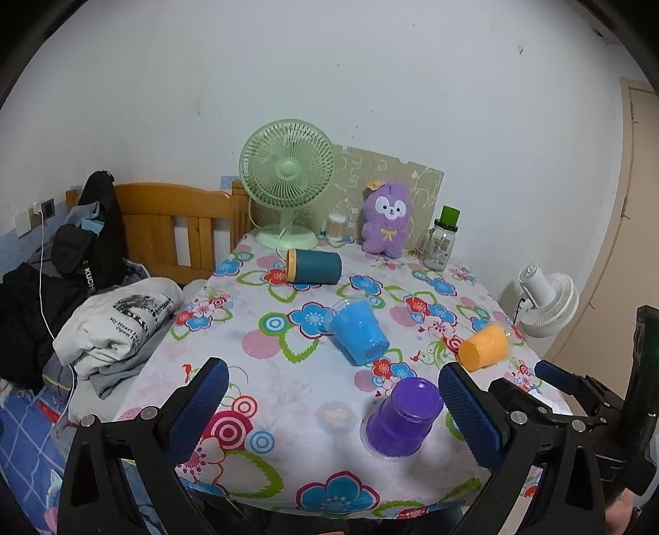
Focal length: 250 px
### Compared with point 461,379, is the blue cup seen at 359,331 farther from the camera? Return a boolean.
True

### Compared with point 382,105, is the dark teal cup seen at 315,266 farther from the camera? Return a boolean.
False

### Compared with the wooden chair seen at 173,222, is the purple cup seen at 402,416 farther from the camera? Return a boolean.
False

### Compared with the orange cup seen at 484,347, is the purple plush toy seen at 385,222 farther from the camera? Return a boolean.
True

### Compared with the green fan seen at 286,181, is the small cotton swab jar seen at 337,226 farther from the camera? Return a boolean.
True

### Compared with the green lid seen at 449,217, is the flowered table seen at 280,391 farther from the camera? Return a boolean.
False

